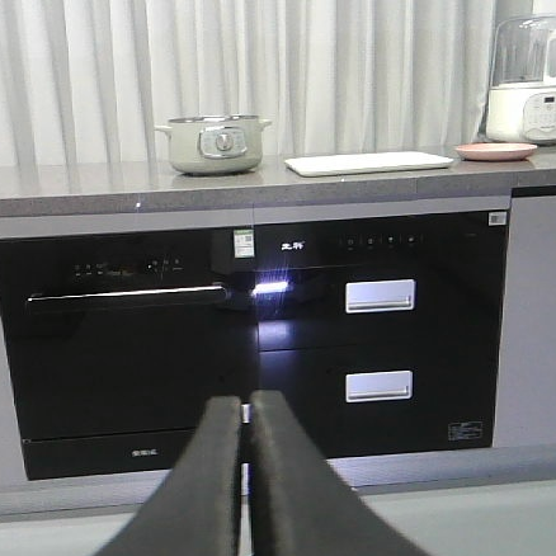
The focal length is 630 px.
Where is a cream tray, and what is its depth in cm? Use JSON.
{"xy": [370, 163], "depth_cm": 157.6}
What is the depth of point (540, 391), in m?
1.576
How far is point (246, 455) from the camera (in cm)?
10.1
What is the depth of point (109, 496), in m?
1.590
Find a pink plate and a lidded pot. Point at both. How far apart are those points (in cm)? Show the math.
Pink plate: pixel (495, 152), depth ≈ 154.2 cm
Lidded pot: pixel (213, 144), depth ≈ 149.9 cm
Difference across the image ≈ 68.6 cm
Depth difference = 154.2 − 149.9 = 4.3 cm
Total distance = √(difference across the image² + depth difference²) = √(68.6² + 4.3²) = 68.7 cm
